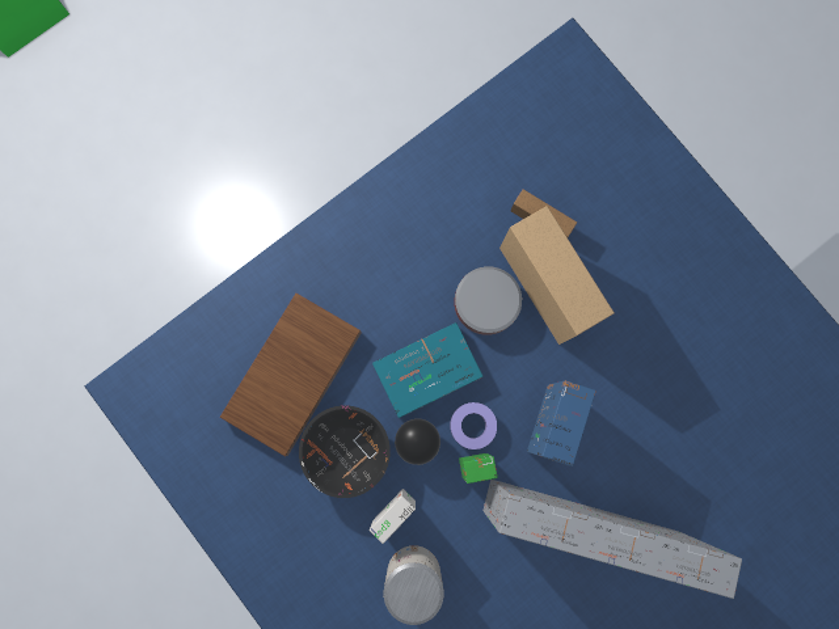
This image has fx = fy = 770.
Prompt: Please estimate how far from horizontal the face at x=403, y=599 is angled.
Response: 0 deg

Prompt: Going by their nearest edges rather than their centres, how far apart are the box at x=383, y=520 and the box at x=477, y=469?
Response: 7 cm

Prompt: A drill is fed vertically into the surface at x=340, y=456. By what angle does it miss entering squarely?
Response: 0 deg

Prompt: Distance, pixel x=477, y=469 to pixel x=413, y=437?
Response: 9 cm

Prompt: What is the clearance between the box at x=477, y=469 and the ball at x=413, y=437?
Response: 3 cm

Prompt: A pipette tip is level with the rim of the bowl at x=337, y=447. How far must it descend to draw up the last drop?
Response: 4 cm

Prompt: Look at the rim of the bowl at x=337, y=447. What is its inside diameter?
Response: 10 cm

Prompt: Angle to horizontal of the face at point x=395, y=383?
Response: 0 deg

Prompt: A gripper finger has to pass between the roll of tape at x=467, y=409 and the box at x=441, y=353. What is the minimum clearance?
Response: 2 cm

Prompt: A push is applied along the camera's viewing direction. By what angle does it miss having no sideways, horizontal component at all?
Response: 8 deg

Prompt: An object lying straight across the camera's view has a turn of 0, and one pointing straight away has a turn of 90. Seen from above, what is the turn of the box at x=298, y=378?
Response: 60 deg

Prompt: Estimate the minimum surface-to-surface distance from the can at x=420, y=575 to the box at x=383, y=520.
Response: 3 cm

